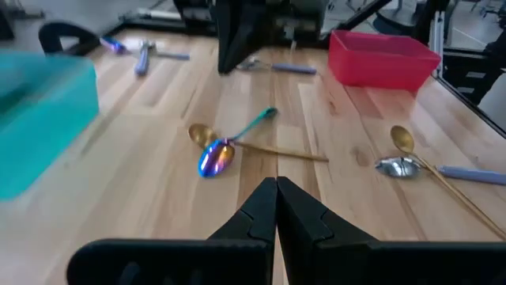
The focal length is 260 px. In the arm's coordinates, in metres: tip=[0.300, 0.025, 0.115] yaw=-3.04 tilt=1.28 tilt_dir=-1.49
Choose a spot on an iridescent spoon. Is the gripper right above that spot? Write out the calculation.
Iridescent spoon: pixel (217, 154)
Going straight down, the gripper lands: below the image
Offset right in the image ~ -0.045 m
Offset up in the image ~ 0.150 m
Image right, in the arm's axes = (cos(yaw), sin(yaw)) = (cos(-3.04), sin(-3.04)) = (-0.995, -0.101)
Image up, in the arm's axes = (-sin(yaw), cos(yaw)) = (0.101, -0.995)
Move = offset right * image right + offset up * image up = -0.045 * (-0.995, -0.101) + 0.150 * (0.101, -0.995) = (0.060, -0.145) m
New position = tip + move = (0.300, 0.025) + (0.060, -0.145) = (0.360, -0.120) m
Distance to move = sqrt(0.060**2 + (-0.145)**2) = 0.157 m
Lined up (within 0.02 m)? 0.157 >= 0.02, so no
